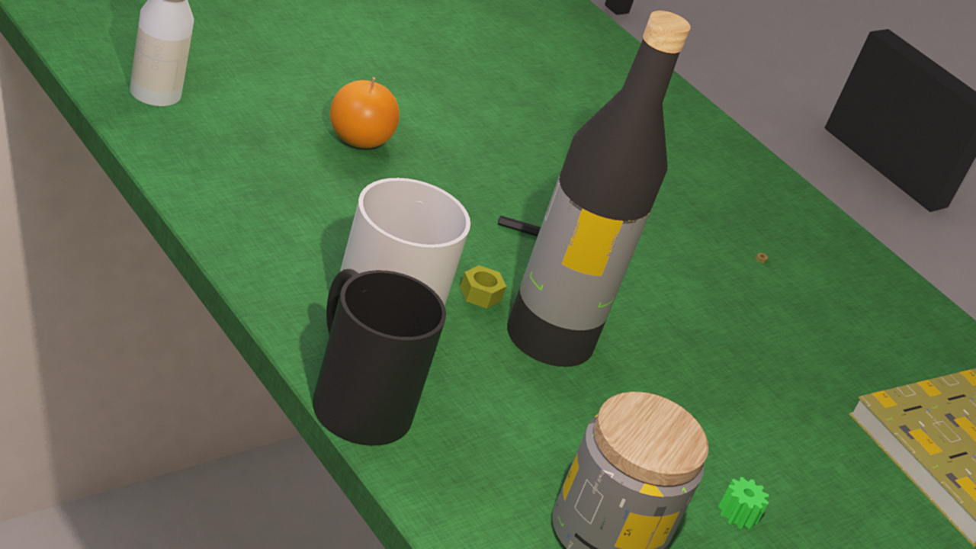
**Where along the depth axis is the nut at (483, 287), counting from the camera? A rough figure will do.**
approximately 123 cm

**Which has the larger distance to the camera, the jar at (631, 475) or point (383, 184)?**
point (383, 184)

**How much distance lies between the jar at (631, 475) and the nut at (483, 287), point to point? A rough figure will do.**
approximately 30 cm

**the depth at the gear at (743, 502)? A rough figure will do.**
approximately 109 cm

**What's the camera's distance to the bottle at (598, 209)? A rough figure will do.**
approximately 111 cm

